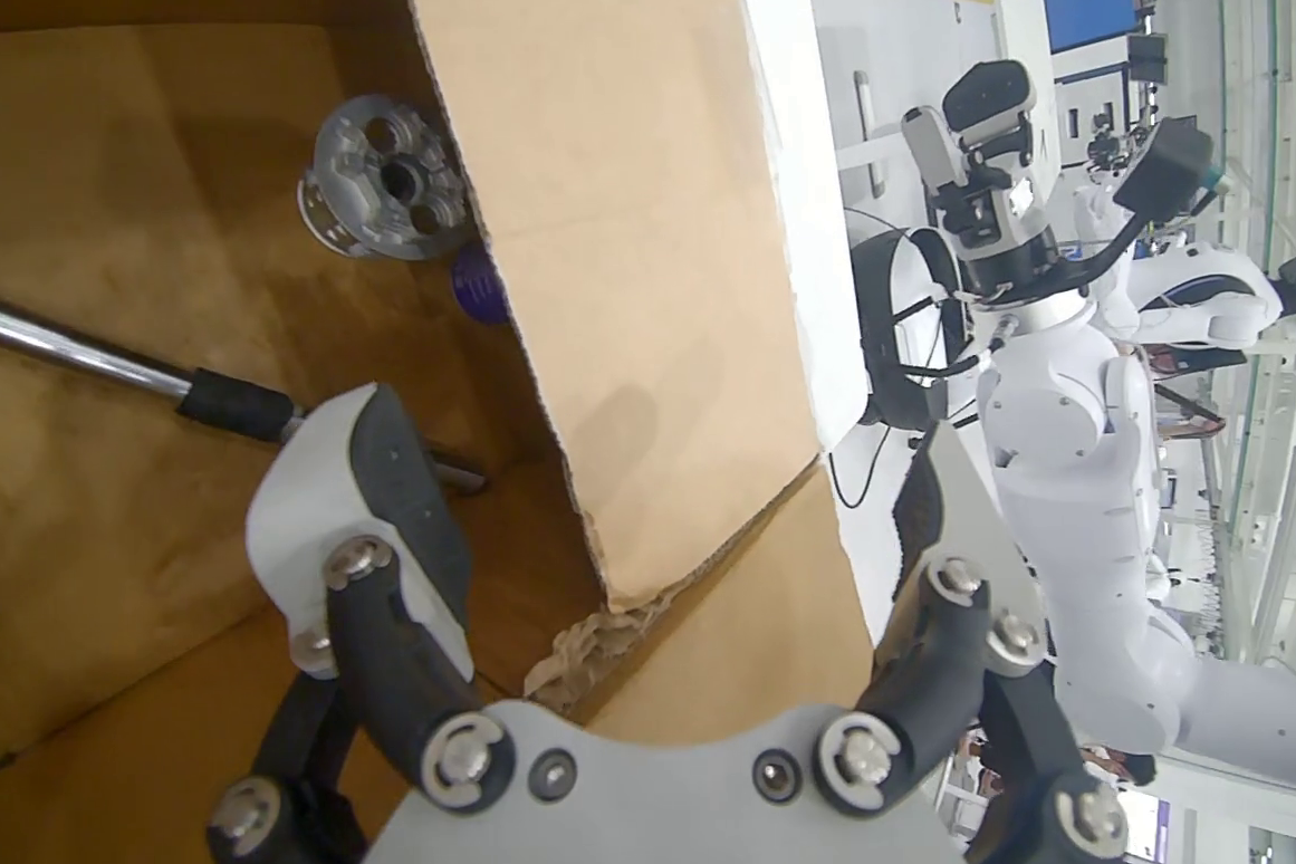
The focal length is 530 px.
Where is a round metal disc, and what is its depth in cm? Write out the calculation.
Pixel: (382, 176)
Edges: (381, 255), (392, 100)
Size in pixels = sqrt((392 - 381)**2 + (255 - 100)**2) = 155 px
True size ~ 5.6 cm
Depth = focal length * true size / size in pixels = 530 * 5.6 / 155 = 19.1 cm
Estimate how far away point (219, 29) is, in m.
0.187
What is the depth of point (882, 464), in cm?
218.4
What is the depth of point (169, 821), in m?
0.122
